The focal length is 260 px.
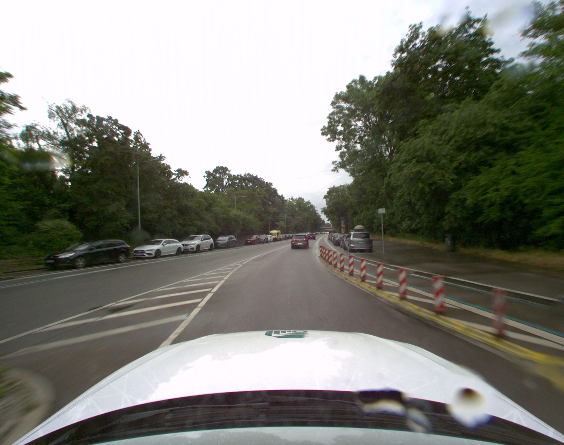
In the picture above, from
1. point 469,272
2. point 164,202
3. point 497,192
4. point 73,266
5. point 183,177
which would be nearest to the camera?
point 469,272

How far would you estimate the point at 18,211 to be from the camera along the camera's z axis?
587 inches

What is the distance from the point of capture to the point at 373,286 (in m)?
6.54

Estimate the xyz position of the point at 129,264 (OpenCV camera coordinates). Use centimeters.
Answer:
(-879, 240, 1492)

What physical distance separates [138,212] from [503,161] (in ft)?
81.7

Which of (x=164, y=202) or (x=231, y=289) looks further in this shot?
(x=164, y=202)

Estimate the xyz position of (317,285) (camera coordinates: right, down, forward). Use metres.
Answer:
(1.00, 1.75, 7.25)

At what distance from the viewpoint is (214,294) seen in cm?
651

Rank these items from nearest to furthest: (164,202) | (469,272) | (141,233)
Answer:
1. (469,272)
2. (164,202)
3. (141,233)

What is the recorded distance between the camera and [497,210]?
1053 centimetres

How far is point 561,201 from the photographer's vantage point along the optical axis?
26.5ft

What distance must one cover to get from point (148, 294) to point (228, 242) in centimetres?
2627

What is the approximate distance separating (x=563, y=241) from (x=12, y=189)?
93.6 ft

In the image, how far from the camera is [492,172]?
1046 centimetres

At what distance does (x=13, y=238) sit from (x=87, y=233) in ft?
22.3

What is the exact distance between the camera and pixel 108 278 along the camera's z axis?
31.6ft

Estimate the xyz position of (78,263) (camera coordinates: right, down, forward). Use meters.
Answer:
(-10.70, 2.12, 13.68)

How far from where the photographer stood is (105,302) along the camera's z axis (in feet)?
19.6

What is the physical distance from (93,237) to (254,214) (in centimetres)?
3775

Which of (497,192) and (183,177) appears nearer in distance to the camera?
(497,192)

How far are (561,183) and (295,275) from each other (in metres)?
8.79

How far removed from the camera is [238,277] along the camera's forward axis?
9.06 meters

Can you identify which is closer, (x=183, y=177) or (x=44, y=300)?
(x=44, y=300)
